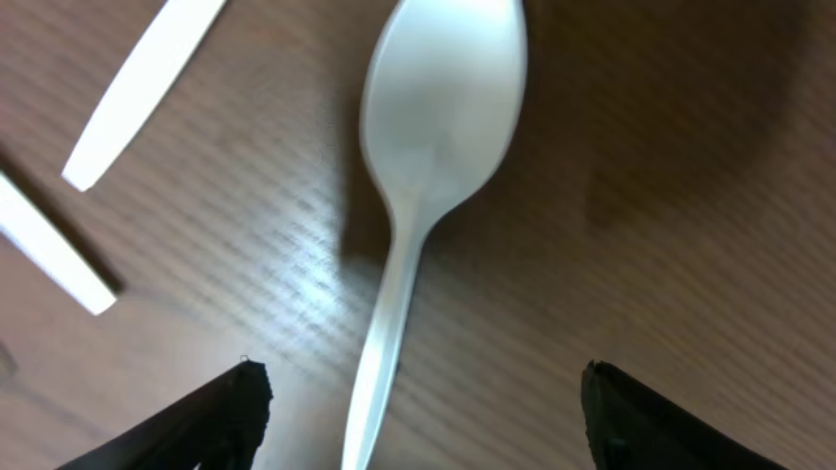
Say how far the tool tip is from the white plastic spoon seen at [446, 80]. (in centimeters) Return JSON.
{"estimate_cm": 7.6}
